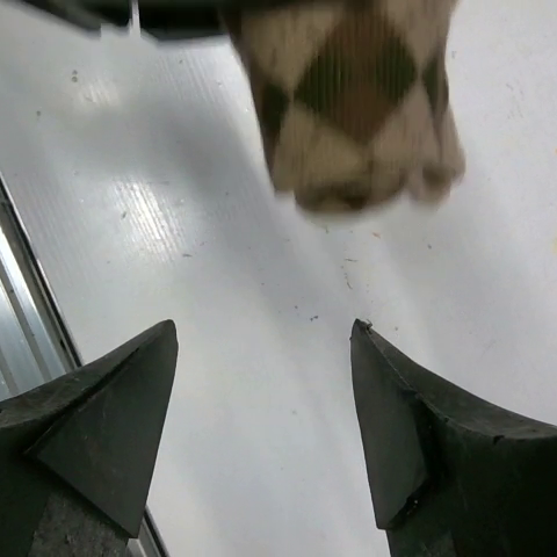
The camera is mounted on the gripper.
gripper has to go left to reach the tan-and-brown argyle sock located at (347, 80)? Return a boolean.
false

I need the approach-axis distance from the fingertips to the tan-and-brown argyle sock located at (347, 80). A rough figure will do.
3 cm forward.

